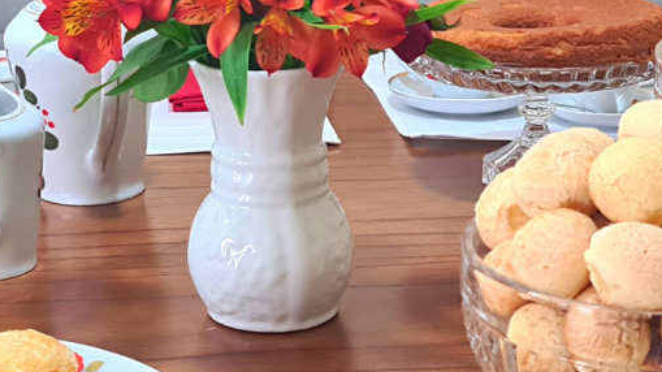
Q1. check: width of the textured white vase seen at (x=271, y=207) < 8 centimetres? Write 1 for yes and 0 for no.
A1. 0

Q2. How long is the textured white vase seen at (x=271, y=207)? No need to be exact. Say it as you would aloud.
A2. twenty centimetres

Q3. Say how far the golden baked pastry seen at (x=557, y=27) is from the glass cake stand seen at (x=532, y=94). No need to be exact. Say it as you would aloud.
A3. six centimetres

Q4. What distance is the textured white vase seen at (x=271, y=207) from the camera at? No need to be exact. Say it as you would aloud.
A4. one hundred thirty-seven centimetres

